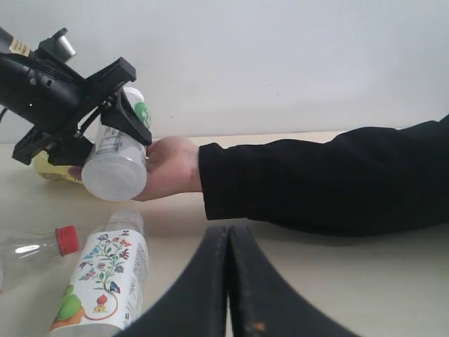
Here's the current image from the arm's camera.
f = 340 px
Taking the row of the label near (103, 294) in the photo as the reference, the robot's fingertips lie above it.
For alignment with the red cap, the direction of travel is left.
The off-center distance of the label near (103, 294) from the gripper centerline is 9.5cm left.
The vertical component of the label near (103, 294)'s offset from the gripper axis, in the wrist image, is 12.6cm down.
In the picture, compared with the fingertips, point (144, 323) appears lower.
